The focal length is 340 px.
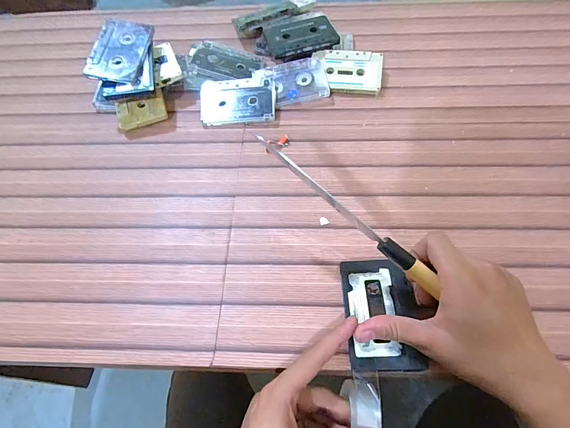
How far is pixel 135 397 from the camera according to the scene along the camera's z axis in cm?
90.4

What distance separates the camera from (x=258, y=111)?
1.493 ft

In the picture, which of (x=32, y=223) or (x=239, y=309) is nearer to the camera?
(x=239, y=309)

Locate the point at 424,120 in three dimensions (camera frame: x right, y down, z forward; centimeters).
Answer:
(18.1, -12.1, 44.0)

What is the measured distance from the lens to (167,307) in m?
0.331

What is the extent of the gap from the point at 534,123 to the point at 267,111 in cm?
34.1

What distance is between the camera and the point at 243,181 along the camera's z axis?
40.7 centimetres

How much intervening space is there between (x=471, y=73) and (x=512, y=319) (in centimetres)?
38.0

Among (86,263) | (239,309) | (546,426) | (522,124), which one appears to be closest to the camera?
(546,426)

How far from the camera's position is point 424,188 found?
38.9 cm

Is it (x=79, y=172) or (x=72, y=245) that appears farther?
(x=79, y=172)

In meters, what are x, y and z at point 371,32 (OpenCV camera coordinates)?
(0.143, -0.302, 0.565)

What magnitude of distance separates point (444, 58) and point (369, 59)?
5.10 inches

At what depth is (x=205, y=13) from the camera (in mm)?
638

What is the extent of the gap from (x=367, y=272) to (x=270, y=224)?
11.5 cm

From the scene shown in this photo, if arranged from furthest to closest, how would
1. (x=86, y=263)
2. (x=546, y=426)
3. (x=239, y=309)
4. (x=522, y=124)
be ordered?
1. (x=522, y=124)
2. (x=86, y=263)
3. (x=239, y=309)
4. (x=546, y=426)

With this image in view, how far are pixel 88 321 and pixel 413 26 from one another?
0.635 meters

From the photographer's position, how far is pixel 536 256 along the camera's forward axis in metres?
0.340

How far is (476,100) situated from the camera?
0.451 m

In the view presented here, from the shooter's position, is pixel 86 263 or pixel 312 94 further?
pixel 312 94

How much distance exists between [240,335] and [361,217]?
0.575ft

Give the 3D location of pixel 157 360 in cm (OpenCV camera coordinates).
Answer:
(-11.4, 13.1, 30.3)

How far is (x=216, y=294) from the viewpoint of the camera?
33.6cm
